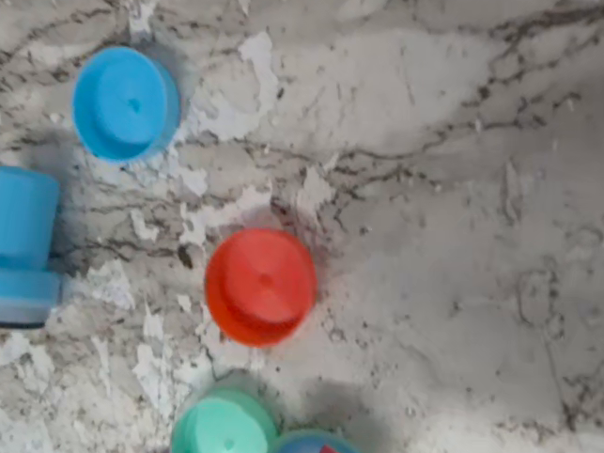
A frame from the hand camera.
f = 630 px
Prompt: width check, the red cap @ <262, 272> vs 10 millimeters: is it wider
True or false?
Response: True

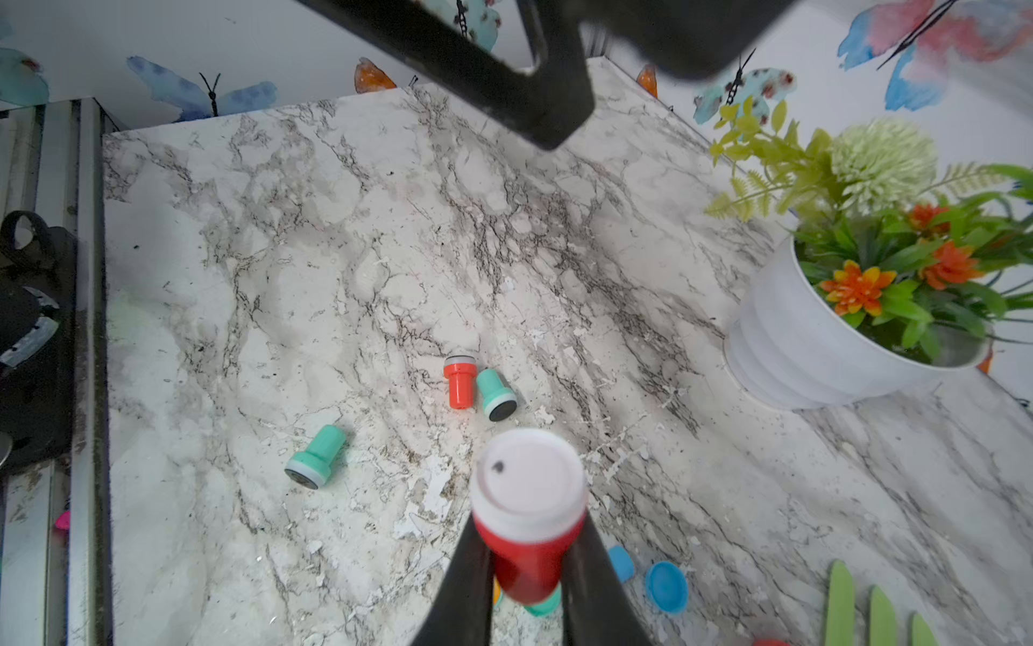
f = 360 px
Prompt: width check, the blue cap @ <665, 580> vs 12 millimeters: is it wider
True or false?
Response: True

